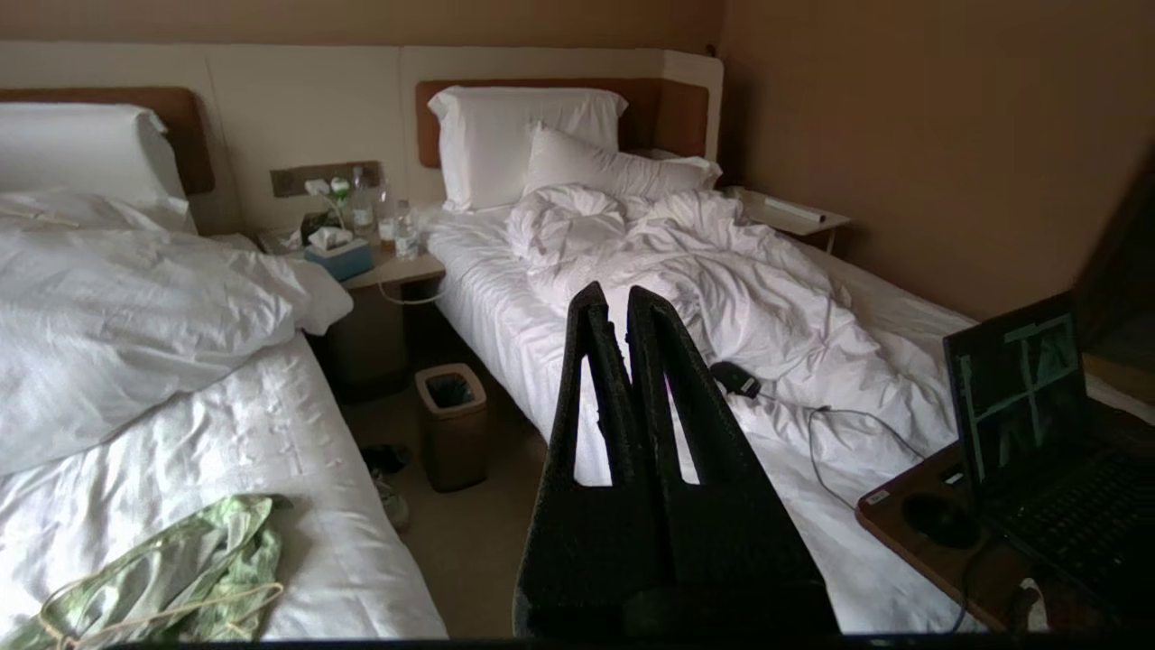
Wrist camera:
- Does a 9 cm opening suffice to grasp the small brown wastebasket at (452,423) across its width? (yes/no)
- no
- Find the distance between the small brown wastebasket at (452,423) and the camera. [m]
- Roughly 1.631 m.
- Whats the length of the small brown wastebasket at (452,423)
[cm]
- Looks like 39.0 cm.
